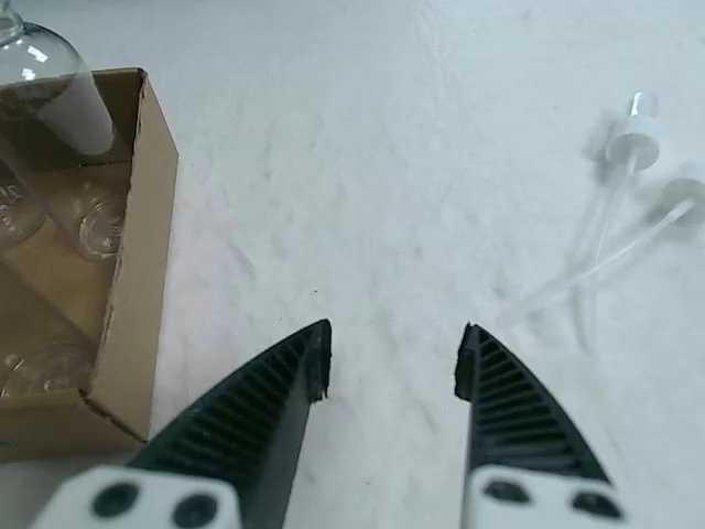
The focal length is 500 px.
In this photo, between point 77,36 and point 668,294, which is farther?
point 77,36

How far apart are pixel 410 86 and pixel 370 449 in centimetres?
22.7

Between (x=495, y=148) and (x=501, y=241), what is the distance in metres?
0.07

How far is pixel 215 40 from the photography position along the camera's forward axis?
35.7 centimetres

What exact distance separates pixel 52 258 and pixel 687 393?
297 mm

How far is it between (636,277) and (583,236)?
0.100 feet

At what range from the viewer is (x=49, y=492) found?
0.19 m

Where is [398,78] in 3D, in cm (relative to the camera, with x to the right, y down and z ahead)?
(2.3, -12.1, 32.5)

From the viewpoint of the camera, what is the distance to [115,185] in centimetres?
27.5

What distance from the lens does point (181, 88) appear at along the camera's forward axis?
325 mm

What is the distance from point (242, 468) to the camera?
3.32 inches

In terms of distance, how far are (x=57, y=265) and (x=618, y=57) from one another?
36.1 cm

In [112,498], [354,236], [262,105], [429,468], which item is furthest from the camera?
[262,105]

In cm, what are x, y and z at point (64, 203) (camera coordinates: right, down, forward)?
(-16.1, -3.3, 27.0)

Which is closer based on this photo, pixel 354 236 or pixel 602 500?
pixel 602 500

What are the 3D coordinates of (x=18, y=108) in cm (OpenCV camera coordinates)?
(-12.4, -5.6, 17.8)

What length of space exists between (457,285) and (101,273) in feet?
0.57

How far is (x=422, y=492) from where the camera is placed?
0.18 metres

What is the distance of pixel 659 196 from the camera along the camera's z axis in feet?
0.86

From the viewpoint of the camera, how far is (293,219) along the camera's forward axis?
258mm

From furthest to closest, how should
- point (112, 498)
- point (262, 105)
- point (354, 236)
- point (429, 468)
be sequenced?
point (262, 105)
point (354, 236)
point (429, 468)
point (112, 498)

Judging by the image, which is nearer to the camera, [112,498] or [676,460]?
[112,498]

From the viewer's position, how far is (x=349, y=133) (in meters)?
0.29
